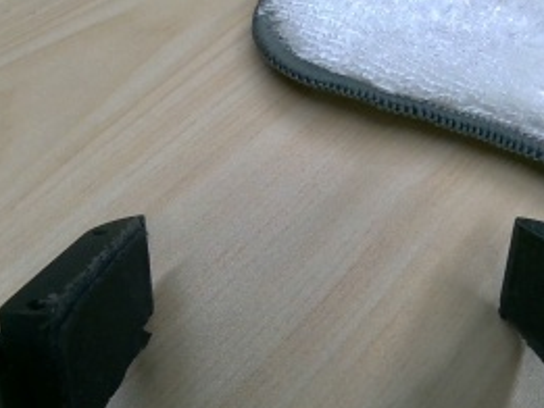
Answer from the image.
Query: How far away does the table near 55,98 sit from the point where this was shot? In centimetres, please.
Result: The depth is 13.5 centimetres.
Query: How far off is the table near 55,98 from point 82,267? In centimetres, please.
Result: It's about 8.5 centimetres.
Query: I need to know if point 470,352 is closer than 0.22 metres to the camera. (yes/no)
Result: yes
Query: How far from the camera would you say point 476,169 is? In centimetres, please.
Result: Point 476,169 sits about 12.0 centimetres away.
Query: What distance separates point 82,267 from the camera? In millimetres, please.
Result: The depth is 69 millimetres.
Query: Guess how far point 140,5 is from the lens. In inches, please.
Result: Its depth is about 6.1 inches.
